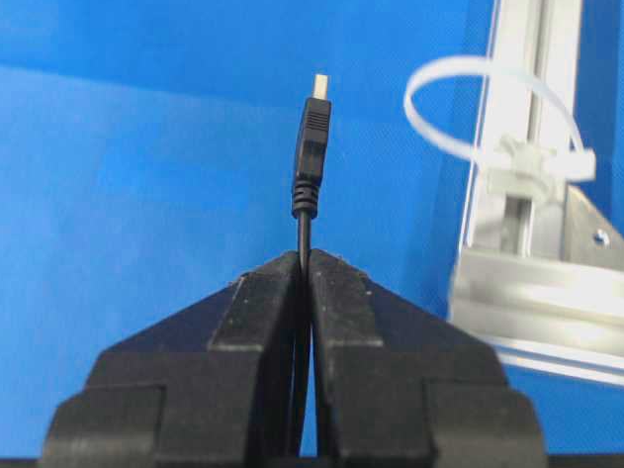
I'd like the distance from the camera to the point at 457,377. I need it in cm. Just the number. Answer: 7.6
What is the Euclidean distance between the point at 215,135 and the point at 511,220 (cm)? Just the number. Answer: 12.1
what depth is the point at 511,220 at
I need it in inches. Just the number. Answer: 8.3
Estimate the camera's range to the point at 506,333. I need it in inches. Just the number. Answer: 7.7
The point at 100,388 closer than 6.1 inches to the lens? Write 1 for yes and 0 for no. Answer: 1
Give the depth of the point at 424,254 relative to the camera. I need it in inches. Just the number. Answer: 9.2
